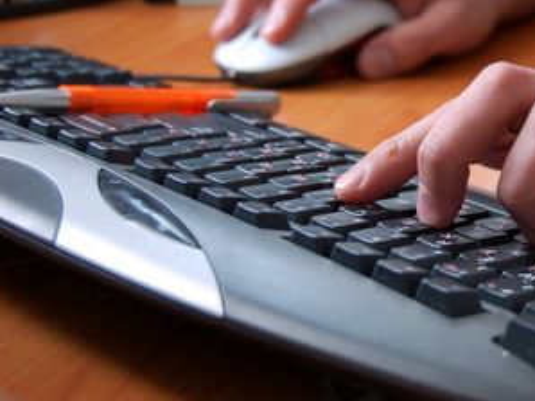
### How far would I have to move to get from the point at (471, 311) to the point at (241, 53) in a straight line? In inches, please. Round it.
17

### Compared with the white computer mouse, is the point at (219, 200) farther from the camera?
No.

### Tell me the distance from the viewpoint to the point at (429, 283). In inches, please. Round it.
24

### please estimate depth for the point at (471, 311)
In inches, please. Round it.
24

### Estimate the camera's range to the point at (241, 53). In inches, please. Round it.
39

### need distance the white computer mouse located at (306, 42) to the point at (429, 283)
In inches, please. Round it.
16

